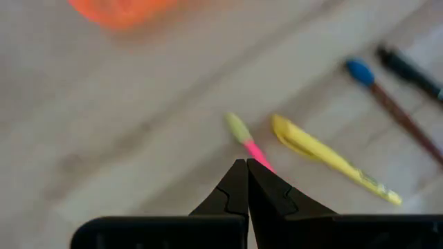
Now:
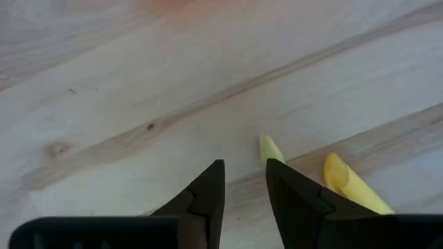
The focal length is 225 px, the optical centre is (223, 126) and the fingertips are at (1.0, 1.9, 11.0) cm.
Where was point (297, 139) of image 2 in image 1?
[251, 109]
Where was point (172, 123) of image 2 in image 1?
[159, 119]
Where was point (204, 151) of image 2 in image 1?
[190, 138]
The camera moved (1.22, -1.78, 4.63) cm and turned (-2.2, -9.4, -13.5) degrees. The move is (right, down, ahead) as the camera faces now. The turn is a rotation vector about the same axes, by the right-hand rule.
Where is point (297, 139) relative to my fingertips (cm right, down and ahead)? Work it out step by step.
Match in image 1: (251, 109)
Lens distortion: small
With the camera's turn undone = (251, 109) rotated by (2.2, 9.4, 13.5) degrees = (294, 111)
Parallax in y = 111 - 139 = -28 px
Pixels from centre = 111 - 126 = -15 px
Depth = (focal length · move down - pixels from centre · move ahead) / parallax = (225 · (-1.78) - (-15) · 4.63) / (-28) = (-400.5 - (-69.45)) / (-28) = -331.05 / (-28) = 11.8 cm
Right of the camera = (x - centre x) · depth / focal length = (297 - 223) · 11.8 / 225 = 3.9 cm
Down from the camera = (y - centre y) · depth / focal length = (139 - 126) · 11.8 / 225 = 0.7 cm
Offset = (right, down, depth) - fingertips = (3.9, 0.7, 11.8) - (1.0, 1.9, 11.0) = (2.9, -1.2, 0.8) cm
Between the fingers? maybe
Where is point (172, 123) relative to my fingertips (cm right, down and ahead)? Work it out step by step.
Match in image 1: (159, 119)
Lens distortion: small
With the camera's turn undone = (159, 119) rotated by (2.2, 9.4, 13.5) degrees = (201, 101)
Parallax in x = 201 - 172 = 29 px
Pixels from centre = 201 - 223 = -22 px
Depth = (focal length · move right - pixels from centre · move ahead) / parallax = (225 · 1.22 - (-22) · 4.63) / 29 = (274.5 - (-101.86)) / 29 = 376.36 / 29 = 13.0 cm
Right of the camera = (x - centre x) · depth / focal length = (172 - 223) · 13.0 / 225 = -2.9 cm
Down from the camera = (y - centre y) · depth / focal length = (123 - 126) · 13.0 / 225 = -0.2 cm
Offset = (right, down, depth) - fingertips = (-2.9, -0.2, 13.0) - (1.0, 1.9, 11.0) = (-3.9, -2.1, 2.0) cm
Between the fingers? no
